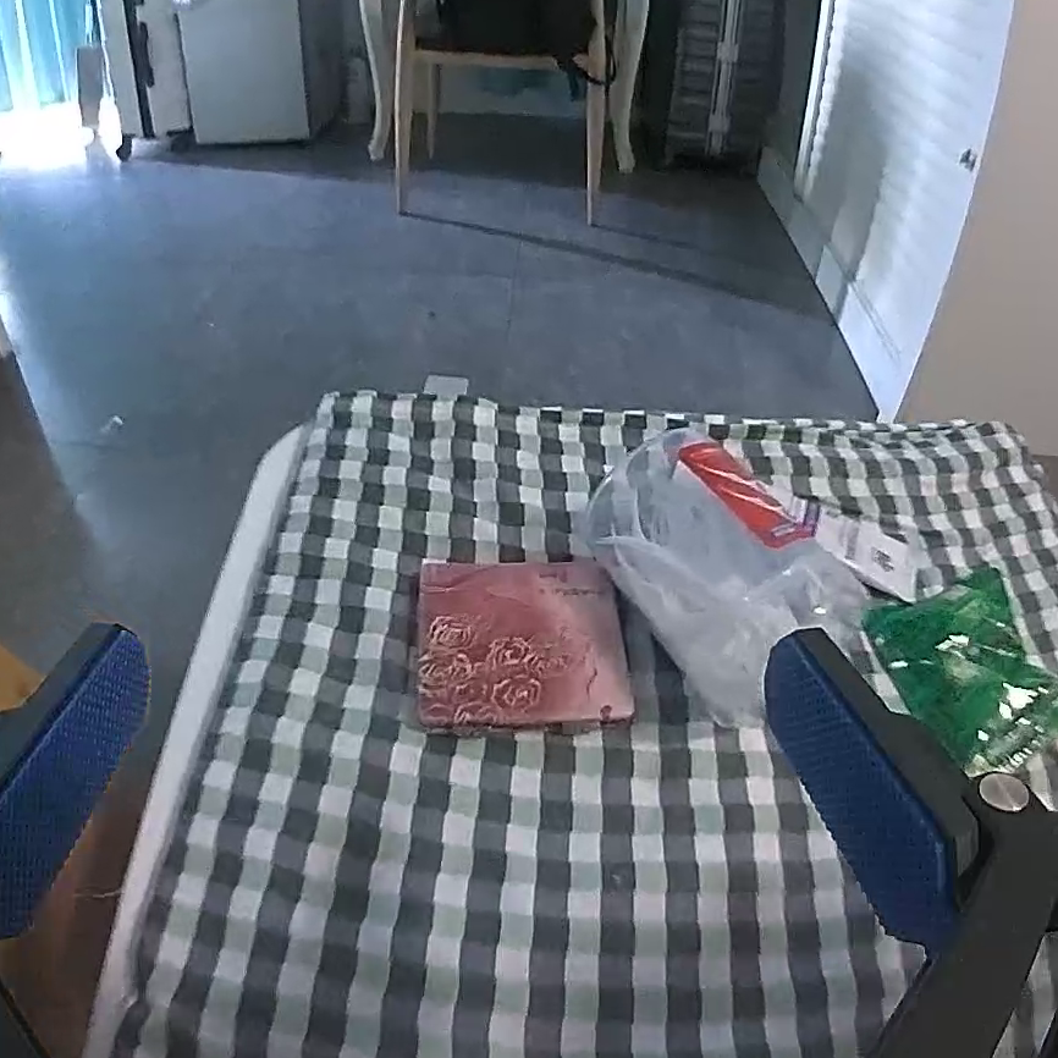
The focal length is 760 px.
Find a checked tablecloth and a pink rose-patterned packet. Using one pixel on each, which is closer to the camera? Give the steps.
Checked tablecloth: pixel (485, 865), depth ≈ 19.1 cm
Pink rose-patterned packet: pixel (522, 645), depth ≈ 24.6 cm
Comparison: 19.1 < 24.6
Answer: checked tablecloth
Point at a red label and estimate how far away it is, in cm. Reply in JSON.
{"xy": [745, 491], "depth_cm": 22.9}
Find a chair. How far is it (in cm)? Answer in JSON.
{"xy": [495, 58], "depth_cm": 146.5}
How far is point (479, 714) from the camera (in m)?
0.23
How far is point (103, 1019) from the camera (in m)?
0.14
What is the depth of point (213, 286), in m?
1.53
